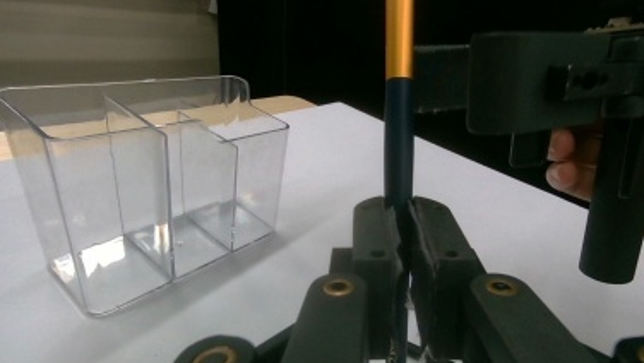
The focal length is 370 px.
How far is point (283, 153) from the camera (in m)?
0.245
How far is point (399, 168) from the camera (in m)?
0.092
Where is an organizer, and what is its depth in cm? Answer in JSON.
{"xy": [149, 158], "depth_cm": 17.1}
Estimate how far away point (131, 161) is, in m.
0.165
